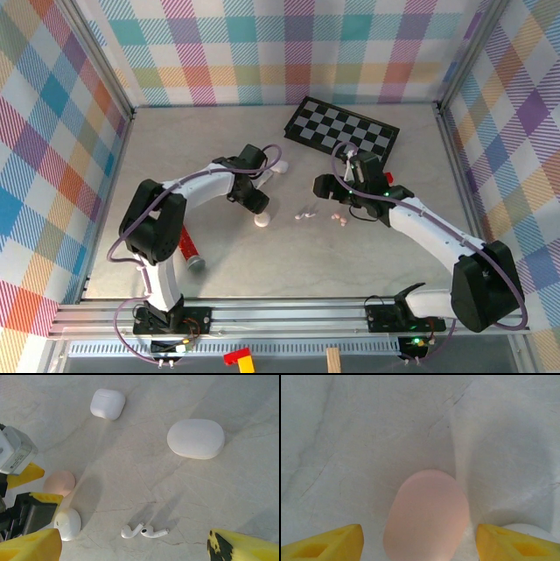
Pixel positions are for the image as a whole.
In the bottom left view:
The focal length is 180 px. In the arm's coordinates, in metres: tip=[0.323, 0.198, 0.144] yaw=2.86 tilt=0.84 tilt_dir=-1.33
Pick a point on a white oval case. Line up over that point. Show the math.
White oval case: pixel (196, 438)
Where the gripper would land: (191, 525)
Offset right in the picture ≈ 0.019 m
Offset up in the picture ≈ 0.089 m
Picture right, in the arm's axes = (cos(yaw), sin(yaw)) = (cos(2.86), sin(2.86)) = (-0.961, 0.278)
Picture up, in the arm's axes = (-sin(yaw), cos(yaw)) = (-0.278, -0.961)
Move = offset right × picture right + offset up × picture up = 0.019 × (-0.961, 0.278) + 0.089 × (-0.278, -0.961) = (-0.043, -0.080) m
New position = tip + move = (0.323, 0.198) + (-0.043, -0.080) = (0.280, 0.118) m
Distance to move = √((-0.043)² + (-0.080)²) = 0.091 m
Lined up already (within 0.02 m)? 0.091 ≥ 0.02, so no
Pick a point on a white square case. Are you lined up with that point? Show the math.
White square case: pixel (107, 403)
Where the gripper would land: (191, 525)
Offset right in the picture ≈ -0.102 m
Offset up in the picture ≈ 0.173 m
Picture right, in the arm's axes = (cos(yaw), sin(yaw)) = (cos(2.86), sin(2.86)) = (-0.961, 0.278)
Picture up, in the arm's axes = (-sin(yaw), cos(yaw)) = (-0.278, -0.961)
Move = offset right × picture right + offset up × picture up = -0.102 × (-0.961, 0.278) + 0.173 × (-0.278, -0.961) = (0.050, -0.195) m
New position = tip + move = (0.323, 0.198) + (0.050, -0.195) = (0.373, 0.003) m
Distance to move = √(0.050² + (-0.195)²) = 0.201 m
Lined up (within 0.02 m)? 0.201 ≥ 0.02, so no
